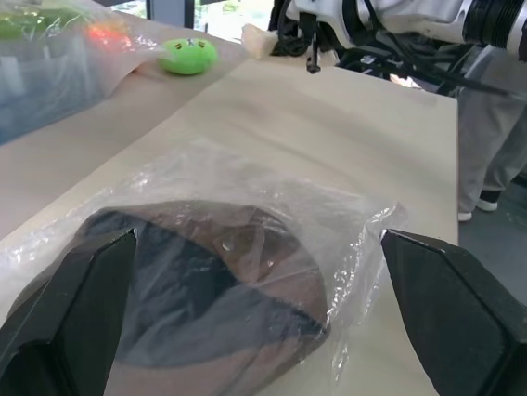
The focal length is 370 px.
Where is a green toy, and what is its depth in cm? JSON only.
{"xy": [189, 56], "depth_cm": 56.8}
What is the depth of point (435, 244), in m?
0.08
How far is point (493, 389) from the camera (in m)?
0.06
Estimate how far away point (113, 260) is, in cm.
8.4
